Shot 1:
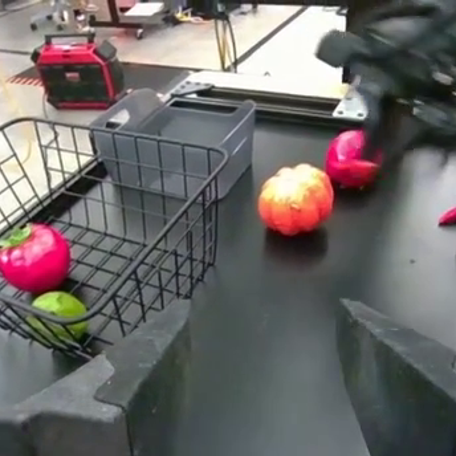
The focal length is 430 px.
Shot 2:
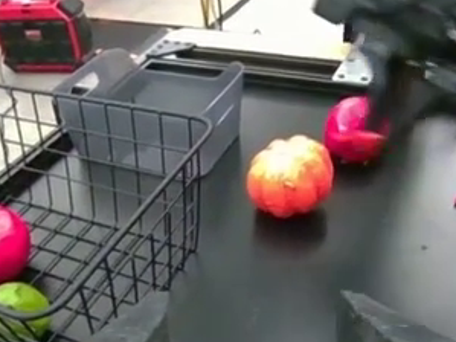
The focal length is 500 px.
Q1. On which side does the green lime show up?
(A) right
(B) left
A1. B

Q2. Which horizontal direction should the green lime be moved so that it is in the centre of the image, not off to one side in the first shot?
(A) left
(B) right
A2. B

